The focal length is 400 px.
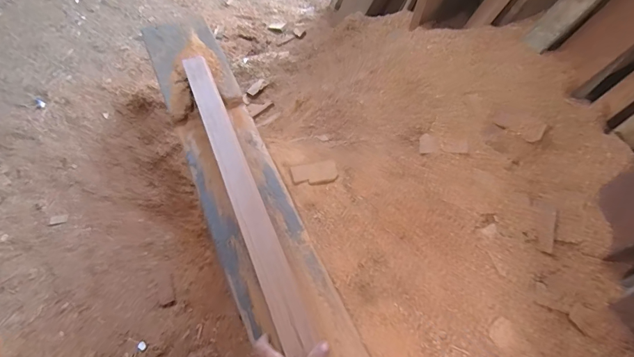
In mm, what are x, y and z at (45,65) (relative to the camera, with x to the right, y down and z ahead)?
(-1528, -639, 2235)

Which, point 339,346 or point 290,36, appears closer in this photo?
point 339,346

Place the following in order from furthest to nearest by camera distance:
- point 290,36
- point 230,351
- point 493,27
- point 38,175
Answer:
point 290,36, point 38,175, point 230,351, point 493,27

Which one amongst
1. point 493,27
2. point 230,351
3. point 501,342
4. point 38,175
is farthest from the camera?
point 38,175

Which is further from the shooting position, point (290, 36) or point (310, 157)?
point (290, 36)

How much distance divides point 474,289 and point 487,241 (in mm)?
101

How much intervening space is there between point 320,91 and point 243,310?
2.388 ft

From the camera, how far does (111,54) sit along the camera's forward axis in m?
2.21

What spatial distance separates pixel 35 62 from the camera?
221.2 centimetres

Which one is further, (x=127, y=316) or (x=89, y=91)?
(x=89, y=91)

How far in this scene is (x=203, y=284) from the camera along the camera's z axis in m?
1.41

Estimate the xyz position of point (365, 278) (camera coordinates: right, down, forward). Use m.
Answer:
(0.096, 0.201, 0.807)

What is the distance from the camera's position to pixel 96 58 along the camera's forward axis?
2.21 metres

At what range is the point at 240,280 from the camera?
0.78 meters

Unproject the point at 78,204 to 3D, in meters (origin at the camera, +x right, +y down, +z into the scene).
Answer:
(-0.999, 0.108, 1.675)

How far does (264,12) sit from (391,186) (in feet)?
6.06

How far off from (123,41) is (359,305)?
7.356 feet

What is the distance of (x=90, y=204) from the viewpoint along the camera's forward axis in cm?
165.7

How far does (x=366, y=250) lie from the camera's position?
32.52 inches

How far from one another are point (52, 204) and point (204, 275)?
80.7 centimetres

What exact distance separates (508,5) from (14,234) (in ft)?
6.21

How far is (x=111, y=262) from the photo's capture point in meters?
1.52

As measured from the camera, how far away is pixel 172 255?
4.841 ft
